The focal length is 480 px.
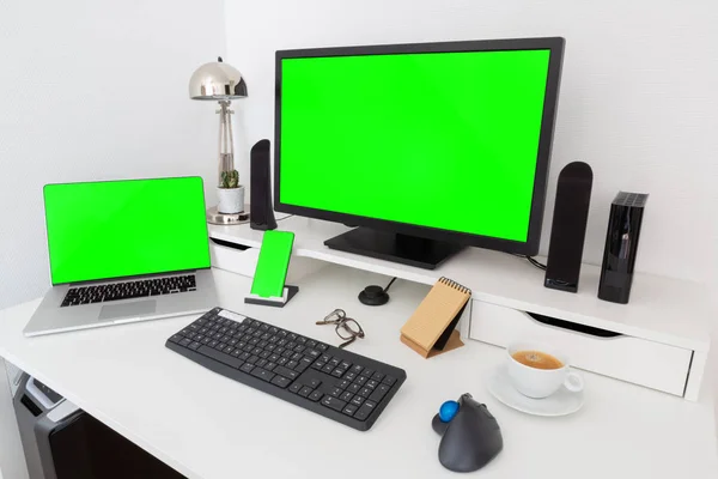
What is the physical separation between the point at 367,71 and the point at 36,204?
0.84 metres

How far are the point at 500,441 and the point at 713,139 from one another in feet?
2.27

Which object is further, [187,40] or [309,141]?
[187,40]

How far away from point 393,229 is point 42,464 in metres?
0.81

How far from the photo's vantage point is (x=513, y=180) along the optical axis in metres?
0.84

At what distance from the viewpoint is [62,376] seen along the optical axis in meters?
0.76

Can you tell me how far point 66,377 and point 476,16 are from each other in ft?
3.45

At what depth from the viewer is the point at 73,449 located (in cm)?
91

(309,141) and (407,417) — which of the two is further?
(309,141)

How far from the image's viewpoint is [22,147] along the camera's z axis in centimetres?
109

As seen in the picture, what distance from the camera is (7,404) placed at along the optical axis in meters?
0.96

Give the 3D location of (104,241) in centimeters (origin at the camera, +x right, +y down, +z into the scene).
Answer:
(-57, 0, 108)

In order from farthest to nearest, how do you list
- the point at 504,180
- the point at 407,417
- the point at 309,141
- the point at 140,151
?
the point at 140,151, the point at 309,141, the point at 504,180, the point at 407,417

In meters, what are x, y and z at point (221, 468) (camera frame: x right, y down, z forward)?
(-0.17, 0.28, 0.58)

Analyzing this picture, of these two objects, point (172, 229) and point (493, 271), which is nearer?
point (493, 271)

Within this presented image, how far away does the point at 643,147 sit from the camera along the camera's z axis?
938 millimetres

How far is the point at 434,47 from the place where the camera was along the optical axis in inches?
34.8

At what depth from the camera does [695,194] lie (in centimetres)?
91

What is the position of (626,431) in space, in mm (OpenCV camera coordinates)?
(363, 260, 649)

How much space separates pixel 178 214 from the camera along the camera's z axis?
3.73 ft

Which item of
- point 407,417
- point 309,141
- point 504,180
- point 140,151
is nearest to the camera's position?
point 407,417

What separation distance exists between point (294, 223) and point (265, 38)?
573 millimetres

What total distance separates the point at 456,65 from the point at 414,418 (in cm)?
61
